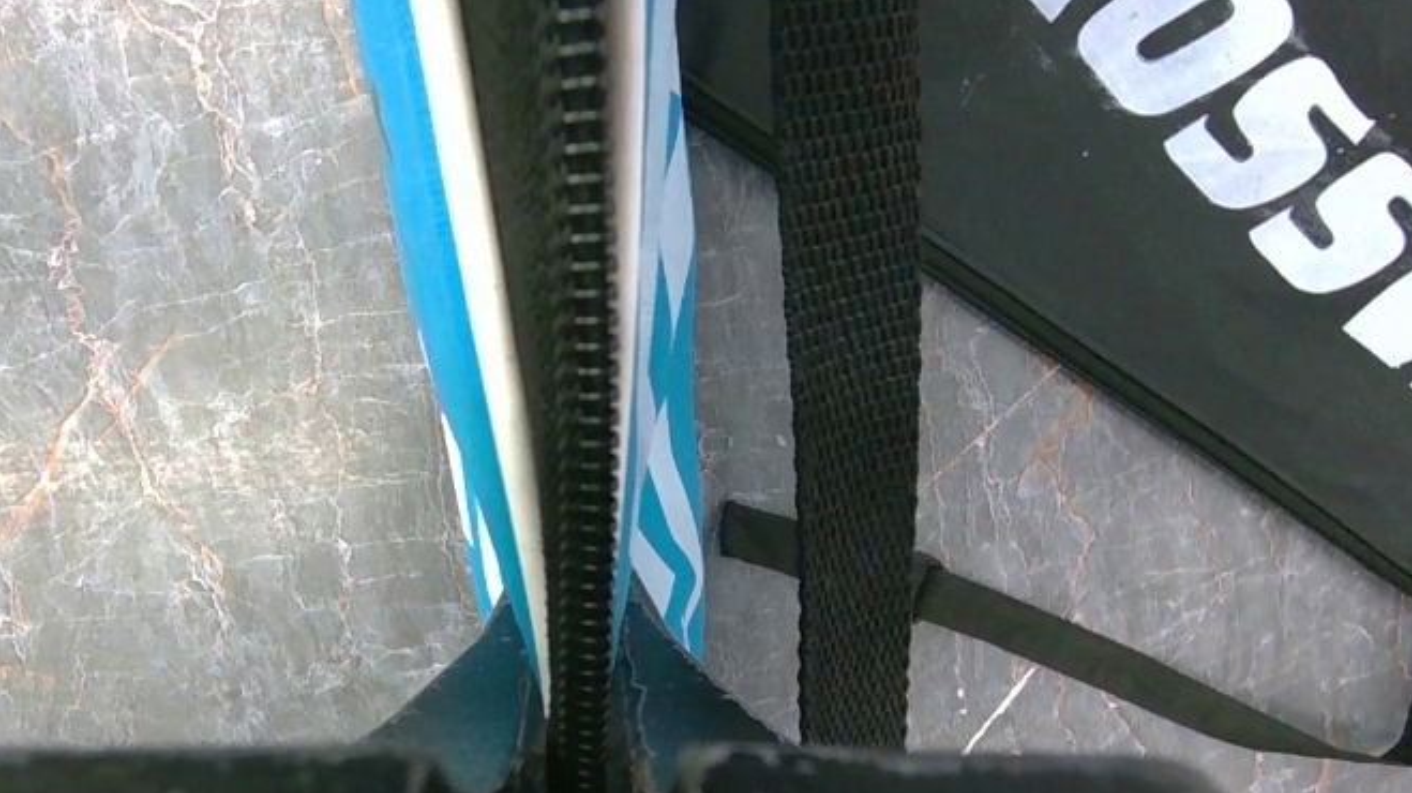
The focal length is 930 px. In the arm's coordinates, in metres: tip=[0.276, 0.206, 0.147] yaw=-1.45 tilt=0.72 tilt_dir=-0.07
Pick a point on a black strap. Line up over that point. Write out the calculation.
Black strap: pixel (965, 605)
Going straight down, the gripper lands at: (511, 446)
Offset right in the image ≈ 0.153 m
Offset up in the image ≈ -0.058 m
Image right, in the arm's axes = (cos(yaw), sin(yaw)) = (cos(-1.45), sin(-1.45)) = (0.121, -0.993)
Image up, in the arm's axes = (-sin(yaw), cos(yaw)) = (0.993, 0.121)
Move = offset right * image right + offset up * image up = 0.153 * (0.121, -0.993) + (-0.058) * (0.993, 0.121) = (-0.039, -0.159) m
Target = tip + move = (0.276, 0.206) + (-0.039, -0.159) = (0.237, 0.047) m
Length of the move = sqrt((-0.039)^2 + (-0.159)^2) = 0.164 m
Lined up to begin with (within 0.02 m)? 0.164 >= 0.02, so no
